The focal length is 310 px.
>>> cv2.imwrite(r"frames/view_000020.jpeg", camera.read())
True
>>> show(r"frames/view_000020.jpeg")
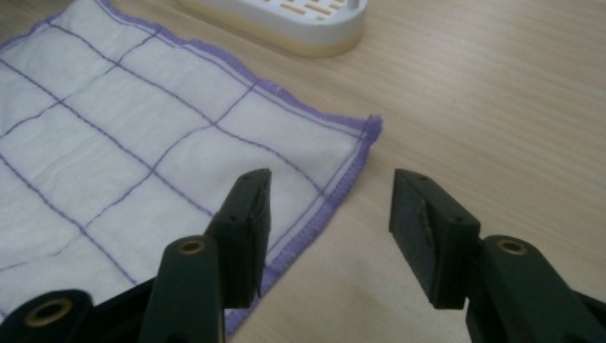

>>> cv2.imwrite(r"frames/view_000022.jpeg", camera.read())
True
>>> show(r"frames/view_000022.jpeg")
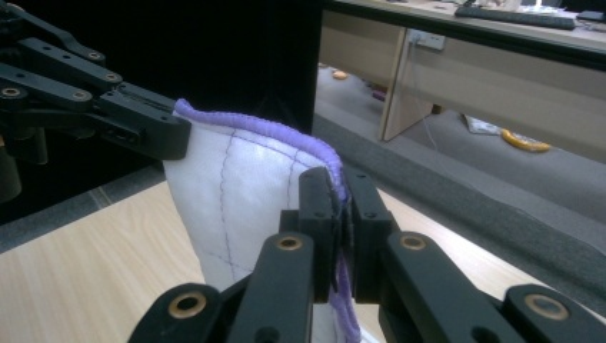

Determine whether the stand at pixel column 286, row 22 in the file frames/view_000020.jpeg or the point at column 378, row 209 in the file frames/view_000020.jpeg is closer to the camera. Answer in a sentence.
Of the two, the stand at pixel column 286, row 22 in the file frames/view_000020.jpeg and the point at column 378, row 209 in the file frames/view_000020.jpeg, the one nearest the camera is the point at column 378, row 209 in the file frames/view_000020.jpeg.

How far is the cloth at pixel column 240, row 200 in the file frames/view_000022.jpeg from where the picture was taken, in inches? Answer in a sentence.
The distance from the camera to the cloth at pixel column 240, row 200 in the file frames/view_000022.jpeg is 5.1 inches.

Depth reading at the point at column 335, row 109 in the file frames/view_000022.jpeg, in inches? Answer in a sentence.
The point at column 335, row 109 in the file frames/view_000022.jpeg has a depth from the camera of 83.7 inches.

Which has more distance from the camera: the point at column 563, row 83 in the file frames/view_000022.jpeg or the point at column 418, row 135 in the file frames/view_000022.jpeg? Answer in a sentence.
Of the point at column 418, row 135 in the file frames/view_000022.jpeg and the point at column 563, row 83 in the file frames/view_000022.jpeg, the camera is farther from the point at column 418, row 135 in the file frames/view_000022.jpeg.

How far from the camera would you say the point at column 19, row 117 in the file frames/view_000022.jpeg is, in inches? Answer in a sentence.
The scene depth at the point at column 19, row 117 in the file frames/view_000022.jpeg is 4.8 inches.

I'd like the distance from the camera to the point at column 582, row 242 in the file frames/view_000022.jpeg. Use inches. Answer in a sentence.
Along the camera's viewing axis, the point at column 582, row 242 in the file frames/view_000022.jpeg is 50.8 inches out.

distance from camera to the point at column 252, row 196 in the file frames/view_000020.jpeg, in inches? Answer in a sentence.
The camera's distance to the point at column 252, row 196 in the file frames/view_000020.jpeg comes out to 3.3 inches.

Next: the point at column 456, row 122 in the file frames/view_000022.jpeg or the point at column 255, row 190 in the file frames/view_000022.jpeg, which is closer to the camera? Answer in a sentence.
Between the point at column 255, row 190 in the file frames/view_000022.jpeg and the point at column 456, row 122 in the file frames/view_000022.jpeg, the nearer to the camera turns out to be the point at column 255, row 190 in the file frames/view_000022.jpeg.

